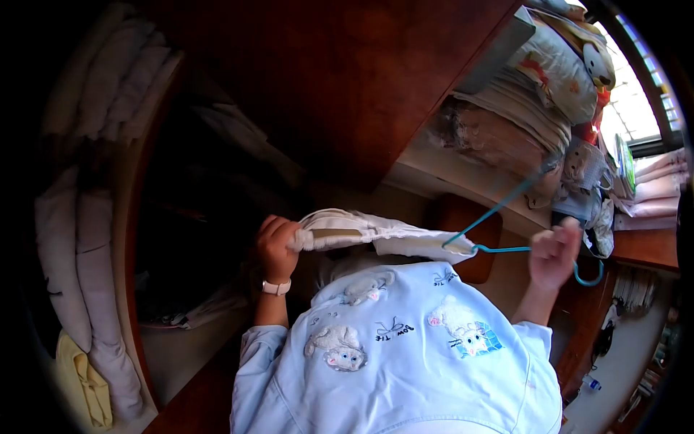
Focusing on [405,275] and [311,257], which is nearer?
[405,275]

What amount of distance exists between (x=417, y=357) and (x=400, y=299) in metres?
0.10

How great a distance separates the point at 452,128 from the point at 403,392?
0.65 m

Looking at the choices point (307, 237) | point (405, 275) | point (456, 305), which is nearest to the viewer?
point (456, 305)

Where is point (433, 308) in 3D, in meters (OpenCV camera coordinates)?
(0.095, 0.096, 0.252)

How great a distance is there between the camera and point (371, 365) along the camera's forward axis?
0.666ft

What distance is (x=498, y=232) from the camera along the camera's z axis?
1050mm

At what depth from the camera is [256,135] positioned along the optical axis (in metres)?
0.55

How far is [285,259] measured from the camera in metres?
0.31

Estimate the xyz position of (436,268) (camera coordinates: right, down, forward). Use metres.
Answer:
(0.136, 0.065, 0.364)

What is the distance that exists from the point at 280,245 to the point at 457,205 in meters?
1.02

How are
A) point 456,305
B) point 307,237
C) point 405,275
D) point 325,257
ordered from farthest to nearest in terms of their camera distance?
point 325,257 > point 405,275 > point 307,237 > point 456,305

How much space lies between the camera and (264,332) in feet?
0.99

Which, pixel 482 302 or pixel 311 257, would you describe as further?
pixel 311 257

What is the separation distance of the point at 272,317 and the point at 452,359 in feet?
0.94

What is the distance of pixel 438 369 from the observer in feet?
0.60

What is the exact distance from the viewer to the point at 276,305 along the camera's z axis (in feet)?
1.10

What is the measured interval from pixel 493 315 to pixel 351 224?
28.0cm

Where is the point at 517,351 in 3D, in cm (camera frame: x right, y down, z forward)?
(18.9, 14.2, 18.1)

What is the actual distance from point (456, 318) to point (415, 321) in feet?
0.17

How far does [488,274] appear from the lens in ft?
3.50

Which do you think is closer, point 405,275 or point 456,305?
point 456,305

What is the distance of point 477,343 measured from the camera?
201 millimetres
